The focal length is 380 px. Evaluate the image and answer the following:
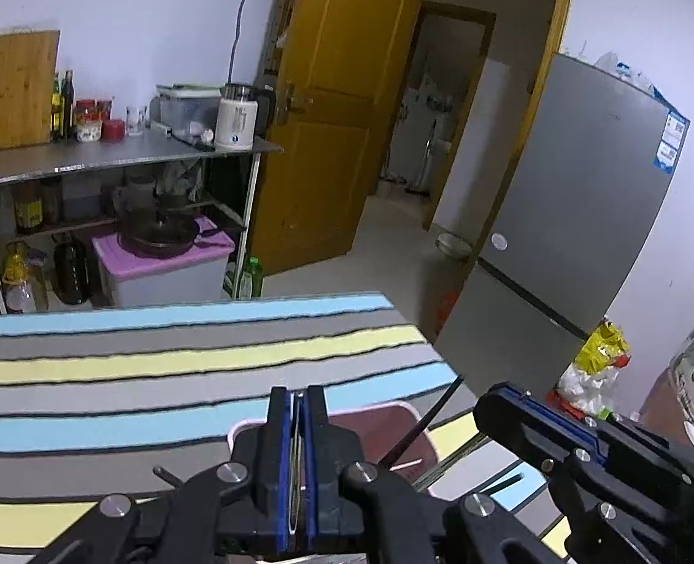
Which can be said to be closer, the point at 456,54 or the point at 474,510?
the point at 474,510

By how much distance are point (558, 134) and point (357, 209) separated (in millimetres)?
1401

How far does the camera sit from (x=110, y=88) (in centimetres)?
112.5

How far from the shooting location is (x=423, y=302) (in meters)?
2.179

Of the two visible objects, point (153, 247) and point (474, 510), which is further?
point (153, 247)

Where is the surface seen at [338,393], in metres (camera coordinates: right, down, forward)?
(-0.009, 0.139, 0.461)

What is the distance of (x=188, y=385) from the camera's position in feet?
1.312

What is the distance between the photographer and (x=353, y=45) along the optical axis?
4.915 feet

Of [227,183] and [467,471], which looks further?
[227,183]

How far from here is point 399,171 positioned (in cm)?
378.4

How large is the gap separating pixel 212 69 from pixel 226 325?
4.658 ft

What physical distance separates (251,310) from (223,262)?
97.4 centimetres

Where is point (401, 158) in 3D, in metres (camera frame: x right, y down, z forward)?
(0.586, -1.268, 3.742)

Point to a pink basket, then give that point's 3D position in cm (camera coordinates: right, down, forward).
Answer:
(401, 418), at (4.7, 11.0, 29.2)

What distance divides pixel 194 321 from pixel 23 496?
34.1 centimetres

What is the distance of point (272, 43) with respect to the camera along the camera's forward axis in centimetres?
154.1

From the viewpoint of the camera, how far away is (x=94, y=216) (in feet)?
4.033

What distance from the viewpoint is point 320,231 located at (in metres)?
2.071
